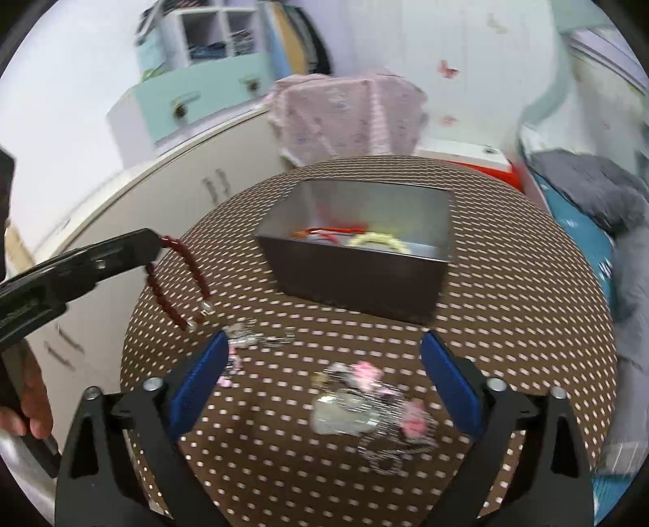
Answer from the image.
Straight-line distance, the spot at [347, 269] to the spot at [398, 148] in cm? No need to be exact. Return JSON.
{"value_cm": 103}
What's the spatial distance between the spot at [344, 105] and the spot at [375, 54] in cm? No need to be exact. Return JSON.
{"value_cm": 76}
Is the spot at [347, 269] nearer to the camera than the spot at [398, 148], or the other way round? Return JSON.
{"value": "spot at [347, 269]"}
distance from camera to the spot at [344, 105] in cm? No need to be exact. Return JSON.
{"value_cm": 84}
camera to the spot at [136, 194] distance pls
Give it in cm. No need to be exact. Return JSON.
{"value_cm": 54}
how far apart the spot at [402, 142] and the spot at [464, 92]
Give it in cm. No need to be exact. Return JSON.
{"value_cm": 62}
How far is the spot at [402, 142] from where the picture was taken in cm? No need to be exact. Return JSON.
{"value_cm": 110}
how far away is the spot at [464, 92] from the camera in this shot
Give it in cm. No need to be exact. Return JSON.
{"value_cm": 106}
